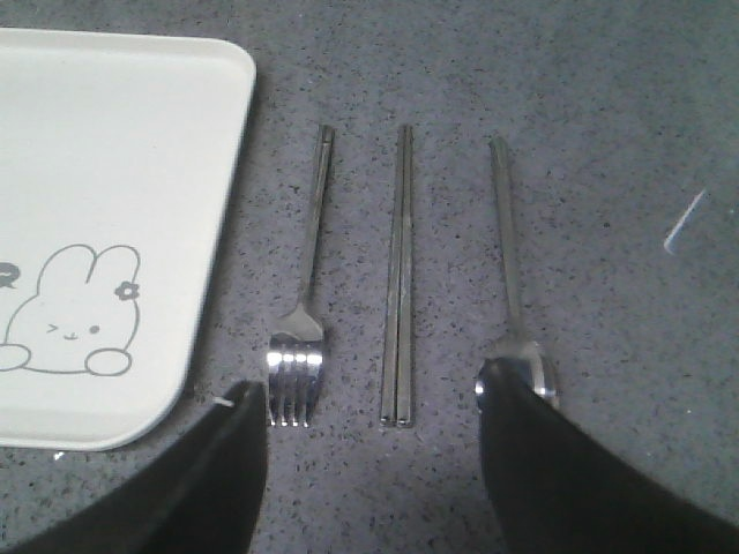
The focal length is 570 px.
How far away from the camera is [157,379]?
25.7cm

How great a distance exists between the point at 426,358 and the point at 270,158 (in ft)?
0.502

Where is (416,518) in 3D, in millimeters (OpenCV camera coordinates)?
(20, 102, 229)

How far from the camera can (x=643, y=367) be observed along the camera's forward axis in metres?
0.267

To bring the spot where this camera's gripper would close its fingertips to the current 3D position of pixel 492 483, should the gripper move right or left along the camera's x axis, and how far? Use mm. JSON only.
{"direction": "right", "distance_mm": 21}

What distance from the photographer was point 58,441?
0.750 ft

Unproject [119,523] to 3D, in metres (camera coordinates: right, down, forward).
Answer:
(-0.029, 0.031, 0.068)

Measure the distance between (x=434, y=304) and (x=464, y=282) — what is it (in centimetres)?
2.1

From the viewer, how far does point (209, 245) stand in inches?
11.26

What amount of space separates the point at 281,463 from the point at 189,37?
0.301m

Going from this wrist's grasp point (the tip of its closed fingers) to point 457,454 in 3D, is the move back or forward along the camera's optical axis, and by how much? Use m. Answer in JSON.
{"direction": "forward", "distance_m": 0.127}

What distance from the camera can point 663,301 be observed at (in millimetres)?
287

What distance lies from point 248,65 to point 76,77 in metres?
0.112

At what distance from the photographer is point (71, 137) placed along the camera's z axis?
0.340 meters

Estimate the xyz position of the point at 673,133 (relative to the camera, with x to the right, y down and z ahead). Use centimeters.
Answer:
(19.0, -8.1, 35.5)

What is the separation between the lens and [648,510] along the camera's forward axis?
0.223 ft

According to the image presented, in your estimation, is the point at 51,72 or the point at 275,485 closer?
the point at 275,485

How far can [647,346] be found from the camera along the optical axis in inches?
10.76

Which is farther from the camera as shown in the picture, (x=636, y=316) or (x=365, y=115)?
(x=365, y=115)

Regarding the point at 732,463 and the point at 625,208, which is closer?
the point at 732,463

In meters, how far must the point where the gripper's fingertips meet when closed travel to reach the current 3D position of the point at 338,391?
0.144

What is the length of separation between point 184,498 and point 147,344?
0.209 m

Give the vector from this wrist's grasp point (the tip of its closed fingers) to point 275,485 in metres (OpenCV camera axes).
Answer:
(-0.040, 0.059, 0.118)

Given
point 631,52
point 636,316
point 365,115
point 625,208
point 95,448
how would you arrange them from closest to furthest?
1. point 95,448
2. point 636,316
3. point 625,208
4. point 365,115
5. point 631,52

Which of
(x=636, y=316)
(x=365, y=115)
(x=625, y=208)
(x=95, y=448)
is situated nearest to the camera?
(x=95, y=448)

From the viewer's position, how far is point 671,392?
0.260m

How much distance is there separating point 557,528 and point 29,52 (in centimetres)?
43.0
